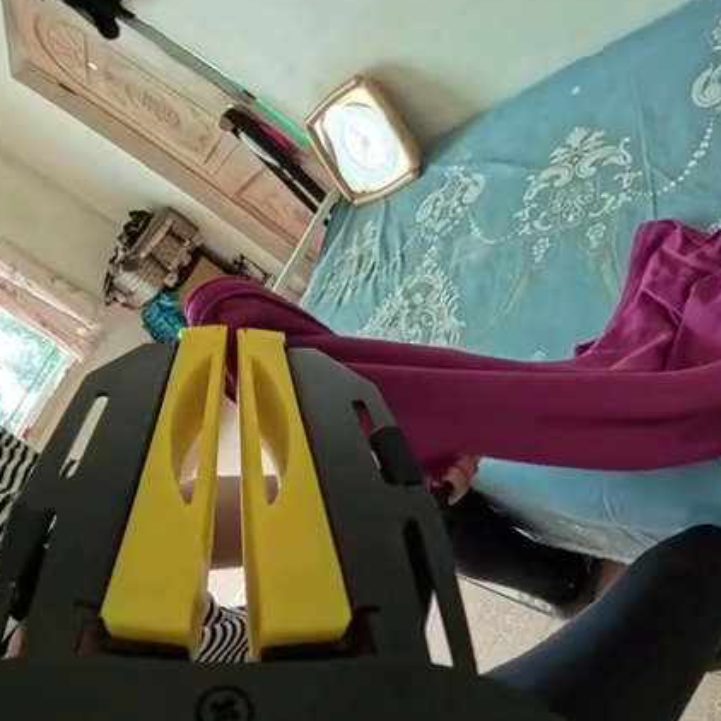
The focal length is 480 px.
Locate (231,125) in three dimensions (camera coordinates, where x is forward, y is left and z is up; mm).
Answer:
(1481, 408, 808)

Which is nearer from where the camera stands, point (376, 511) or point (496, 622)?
point (376, 511)

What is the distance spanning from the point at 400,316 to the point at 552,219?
1.130 ft

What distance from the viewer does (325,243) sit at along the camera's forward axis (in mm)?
1505

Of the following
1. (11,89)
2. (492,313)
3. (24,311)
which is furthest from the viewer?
(24,311)

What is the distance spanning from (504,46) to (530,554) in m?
1.033

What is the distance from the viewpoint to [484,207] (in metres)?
0.930

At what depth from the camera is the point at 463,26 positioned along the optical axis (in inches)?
37.90

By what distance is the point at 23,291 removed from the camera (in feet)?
8.432

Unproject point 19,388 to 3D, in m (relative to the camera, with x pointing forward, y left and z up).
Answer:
(2.688, 2.293, -0.211)

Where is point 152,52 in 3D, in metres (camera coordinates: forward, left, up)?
(1.333, 0.653, 1.074)

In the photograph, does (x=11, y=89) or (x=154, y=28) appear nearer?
(x=154, y=28)

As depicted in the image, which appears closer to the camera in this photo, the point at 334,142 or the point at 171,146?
the point at 334,142

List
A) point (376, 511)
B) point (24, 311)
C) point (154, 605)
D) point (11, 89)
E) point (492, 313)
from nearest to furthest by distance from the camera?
point (154, 605) < point (376, 511) < point (492, 313) < point (11, 89) < point (24, 311)

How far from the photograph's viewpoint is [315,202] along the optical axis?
5.424ft

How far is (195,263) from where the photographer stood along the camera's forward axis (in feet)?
8.269

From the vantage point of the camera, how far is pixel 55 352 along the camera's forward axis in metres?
2.767

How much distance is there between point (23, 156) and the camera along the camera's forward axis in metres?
2.588

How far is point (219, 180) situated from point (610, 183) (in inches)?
73.78

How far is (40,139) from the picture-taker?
2.296m

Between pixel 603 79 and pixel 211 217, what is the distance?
6.510 ft

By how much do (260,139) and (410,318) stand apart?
989 mm

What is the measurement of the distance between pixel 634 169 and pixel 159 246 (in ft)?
7.390
